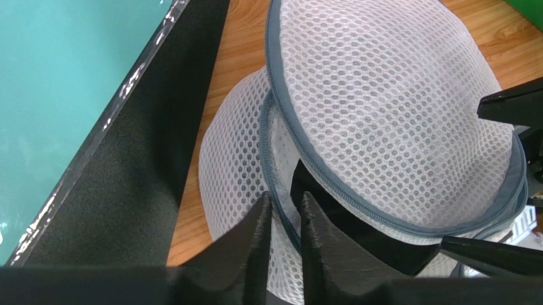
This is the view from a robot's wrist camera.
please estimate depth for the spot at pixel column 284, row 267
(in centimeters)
15.9cm
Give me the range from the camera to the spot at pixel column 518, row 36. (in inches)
15.0in
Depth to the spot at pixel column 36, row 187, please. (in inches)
8.1in
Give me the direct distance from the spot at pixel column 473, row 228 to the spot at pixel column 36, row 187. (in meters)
0.228m
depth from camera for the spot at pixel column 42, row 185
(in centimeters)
20.7cm
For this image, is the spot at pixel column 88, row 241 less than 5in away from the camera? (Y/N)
N
